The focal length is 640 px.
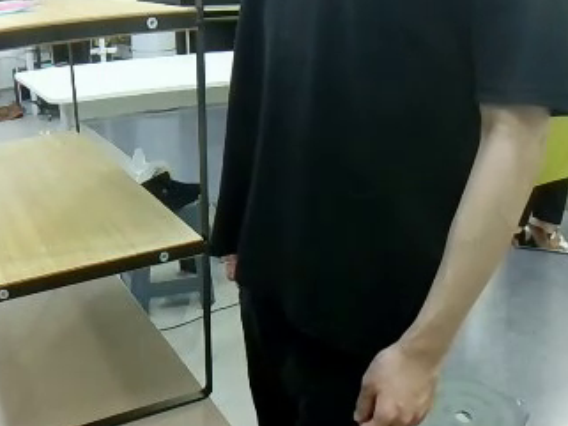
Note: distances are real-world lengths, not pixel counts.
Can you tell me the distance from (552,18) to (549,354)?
1875 millimetres

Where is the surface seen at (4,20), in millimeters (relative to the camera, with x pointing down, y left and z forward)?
(-136, 183, 389)

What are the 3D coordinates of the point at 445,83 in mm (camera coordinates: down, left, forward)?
(-118, -147, 559)

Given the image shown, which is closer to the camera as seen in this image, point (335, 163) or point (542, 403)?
point (335, 163)

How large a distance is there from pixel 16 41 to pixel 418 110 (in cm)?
35.5

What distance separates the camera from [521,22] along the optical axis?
1.628 feet

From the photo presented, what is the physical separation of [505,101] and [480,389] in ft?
3.051

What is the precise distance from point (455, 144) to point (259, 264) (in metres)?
0.299

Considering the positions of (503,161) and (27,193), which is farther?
(27,193)

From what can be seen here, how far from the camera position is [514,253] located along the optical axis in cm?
288.0

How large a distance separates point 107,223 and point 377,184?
0.851 ft

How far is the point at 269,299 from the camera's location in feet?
2.581

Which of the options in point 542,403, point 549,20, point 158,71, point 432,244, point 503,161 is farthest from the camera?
point 158,71

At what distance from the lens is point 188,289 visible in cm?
249.0

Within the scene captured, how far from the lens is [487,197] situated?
541 millimetres

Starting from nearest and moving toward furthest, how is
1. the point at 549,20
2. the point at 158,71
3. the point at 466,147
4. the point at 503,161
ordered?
1. the point at 549,20
2. the point at 503,161
3. the point at 466,147
4. the point at 158,71

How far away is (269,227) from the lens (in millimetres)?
735

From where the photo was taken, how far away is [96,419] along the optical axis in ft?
1.730

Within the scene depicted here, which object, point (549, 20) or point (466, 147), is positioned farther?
point (466, 147)

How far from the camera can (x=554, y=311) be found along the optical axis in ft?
7.814

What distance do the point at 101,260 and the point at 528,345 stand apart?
6.616ft

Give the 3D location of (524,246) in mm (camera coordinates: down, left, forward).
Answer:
(136, -1174, 2957)

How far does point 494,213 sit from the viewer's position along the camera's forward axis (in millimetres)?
539
